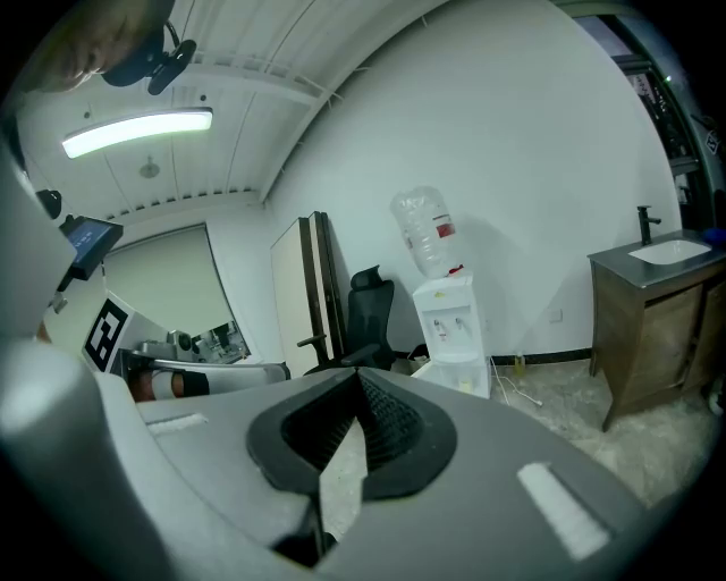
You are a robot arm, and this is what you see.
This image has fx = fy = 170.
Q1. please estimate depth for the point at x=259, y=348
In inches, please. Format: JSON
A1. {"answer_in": 79.6}

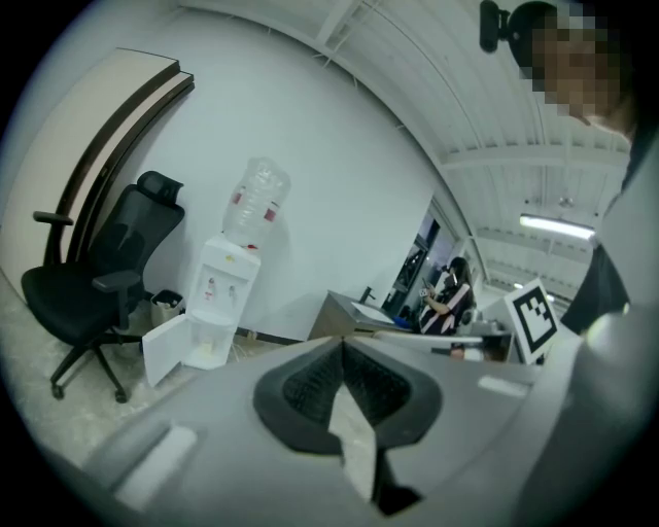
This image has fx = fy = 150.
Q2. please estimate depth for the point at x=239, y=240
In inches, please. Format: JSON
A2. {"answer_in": 29.2}

